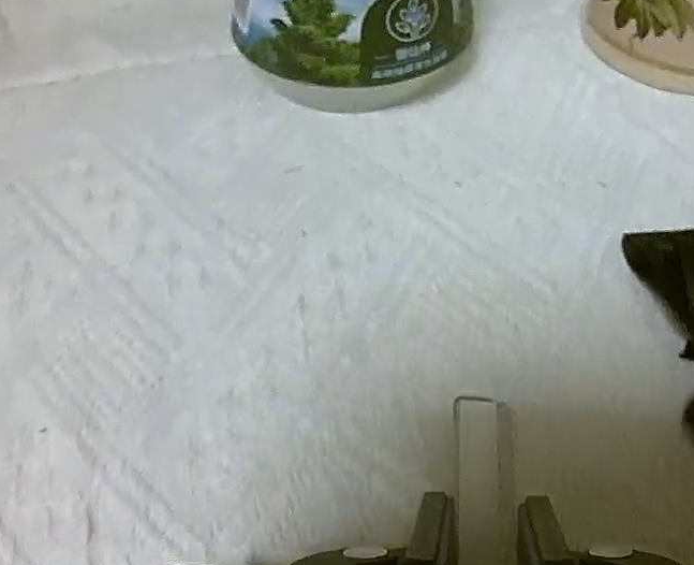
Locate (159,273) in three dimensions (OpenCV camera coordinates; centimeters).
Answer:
(-5.6, -0.3, 23.9)

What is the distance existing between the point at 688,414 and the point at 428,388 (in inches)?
2.79

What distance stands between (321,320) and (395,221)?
0.04 meters

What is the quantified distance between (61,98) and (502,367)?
19.4 centimetres

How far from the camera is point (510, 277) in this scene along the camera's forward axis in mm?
237

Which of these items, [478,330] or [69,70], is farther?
[69,70]

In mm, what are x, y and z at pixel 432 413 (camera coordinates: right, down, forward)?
(22, 34, 208)

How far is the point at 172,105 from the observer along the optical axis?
0.29m

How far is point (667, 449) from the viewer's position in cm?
19.8

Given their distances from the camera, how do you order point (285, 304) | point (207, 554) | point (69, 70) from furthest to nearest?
point (69, 70)
point (285, 304)
point (207, 554)

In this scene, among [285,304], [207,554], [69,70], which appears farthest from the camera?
[69,70]

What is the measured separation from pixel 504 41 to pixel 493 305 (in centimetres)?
13.3

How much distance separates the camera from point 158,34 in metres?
0.31

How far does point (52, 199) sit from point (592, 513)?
0.637 ft

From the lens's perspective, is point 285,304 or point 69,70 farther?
point 69,70

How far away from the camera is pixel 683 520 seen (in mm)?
184

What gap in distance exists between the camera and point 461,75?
29.8cm

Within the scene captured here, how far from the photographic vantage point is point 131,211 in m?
0.26

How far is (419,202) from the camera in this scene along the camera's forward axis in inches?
10.12

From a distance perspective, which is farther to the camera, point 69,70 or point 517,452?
point 69,70

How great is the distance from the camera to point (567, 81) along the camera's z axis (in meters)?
0.30

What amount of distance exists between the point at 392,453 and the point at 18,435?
3.96 inches

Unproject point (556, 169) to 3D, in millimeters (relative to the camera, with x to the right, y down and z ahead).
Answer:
(70, -39, 267)
